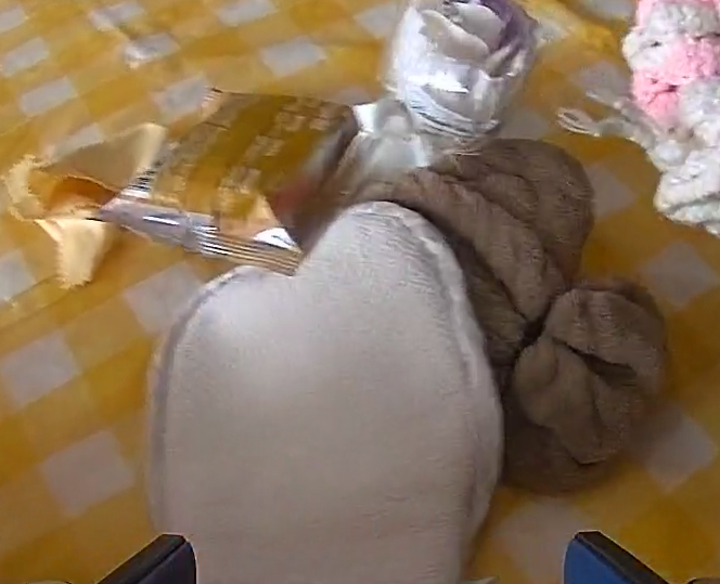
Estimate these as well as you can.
Question: Find the gold snack packet. Give the pixel, then the depth in centimetres. Answer in JSON.
Answer: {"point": [235, 186], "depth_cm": 29.0}

Question: Is the camera closer to the spot at 7,532 than to the spot at 643,167? Answer in JSON.
Answer: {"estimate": true}

Question: Say the depth of the white heart-shaped cushion at 333,414. I need it in centimetres. Answer in JSON.
Answer: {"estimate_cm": 25.6}

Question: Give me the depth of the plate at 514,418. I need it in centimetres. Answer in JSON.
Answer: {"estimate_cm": null}

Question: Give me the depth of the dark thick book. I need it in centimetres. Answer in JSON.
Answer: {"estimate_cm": null}

Question: Where in the image do you see the brown towel roll, and how far from the camera (in centimetres)? Answer in JSON.
Answer: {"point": [550, 284], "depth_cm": 25.8}

